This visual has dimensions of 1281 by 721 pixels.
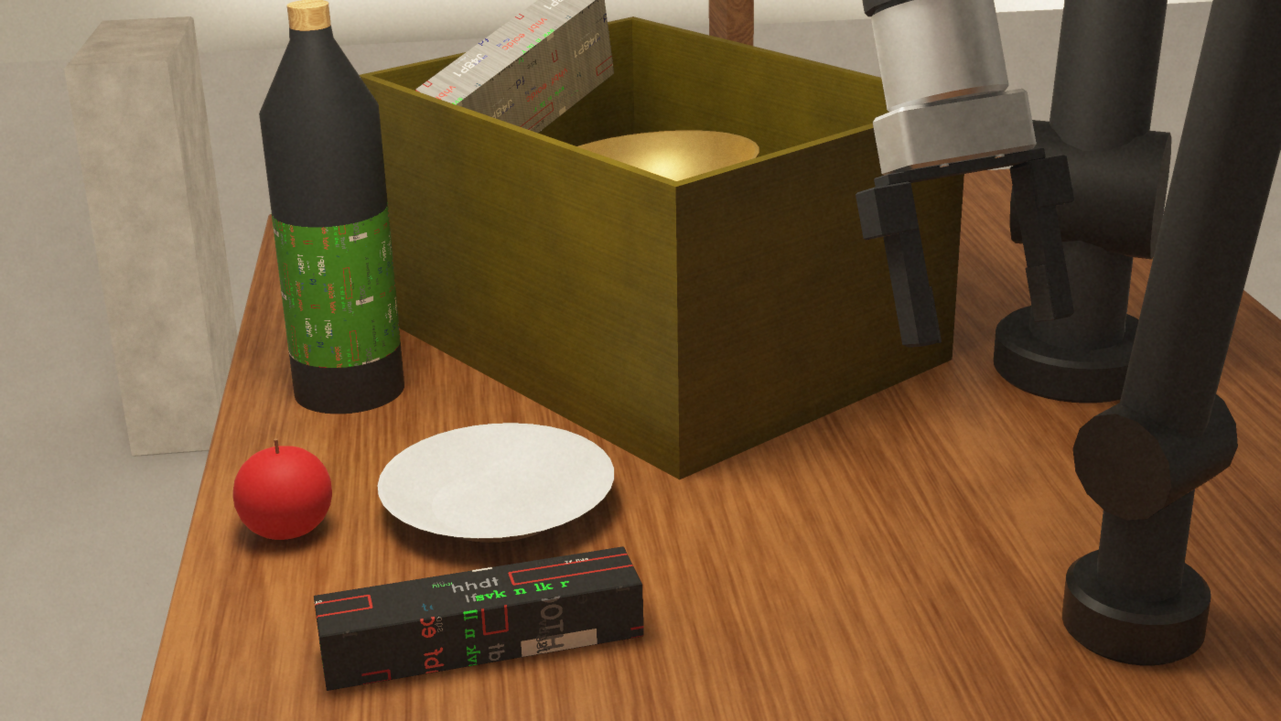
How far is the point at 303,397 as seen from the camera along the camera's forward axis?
1.266m

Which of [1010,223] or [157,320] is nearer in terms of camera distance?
[1010,223]

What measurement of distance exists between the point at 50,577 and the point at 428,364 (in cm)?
140.2

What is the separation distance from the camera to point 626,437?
1.187 meters

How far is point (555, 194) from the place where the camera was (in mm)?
1166

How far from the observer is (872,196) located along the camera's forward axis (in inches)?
34.47

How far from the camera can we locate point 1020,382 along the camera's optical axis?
1263 millimetres

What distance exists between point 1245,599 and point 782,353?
362 mm

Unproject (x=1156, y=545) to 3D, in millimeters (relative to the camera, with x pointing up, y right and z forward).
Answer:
(-106, 294, 919)

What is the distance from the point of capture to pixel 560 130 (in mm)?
1486

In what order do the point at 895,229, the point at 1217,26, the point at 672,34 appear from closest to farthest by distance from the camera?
the point at 1217,26, the point at 895,229, the point at 672,34

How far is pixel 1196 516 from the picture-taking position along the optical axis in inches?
42.86

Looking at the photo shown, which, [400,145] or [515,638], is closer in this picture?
[515,638]

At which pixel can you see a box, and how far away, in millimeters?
(478,617), 938 millimeters

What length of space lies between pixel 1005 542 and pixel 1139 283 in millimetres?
492

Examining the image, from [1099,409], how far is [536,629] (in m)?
0.517

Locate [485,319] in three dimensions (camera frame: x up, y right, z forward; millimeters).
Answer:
(33, -125, 1292)

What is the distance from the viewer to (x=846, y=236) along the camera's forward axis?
1188 mm
